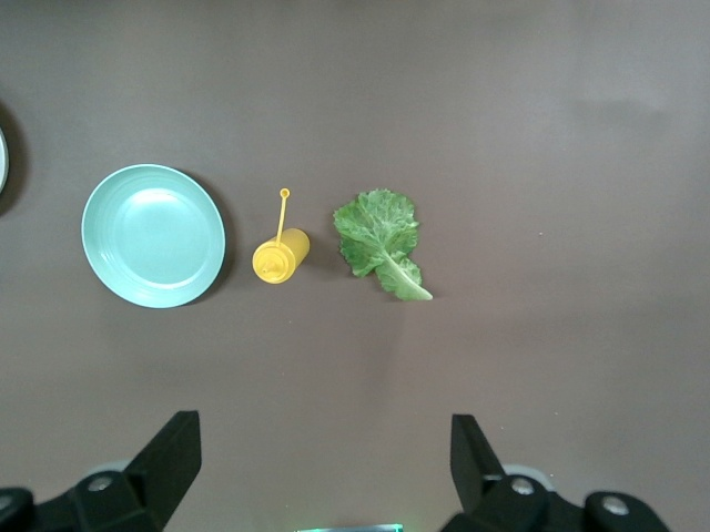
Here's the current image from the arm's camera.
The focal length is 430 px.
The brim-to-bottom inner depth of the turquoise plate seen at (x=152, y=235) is 2 cm.
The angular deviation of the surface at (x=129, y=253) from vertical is 88°.
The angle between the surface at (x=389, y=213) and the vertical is 77°.
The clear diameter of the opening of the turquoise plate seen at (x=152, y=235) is 19 cm.
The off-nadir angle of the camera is 11°.
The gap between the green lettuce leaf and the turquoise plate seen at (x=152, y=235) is 15 cm.
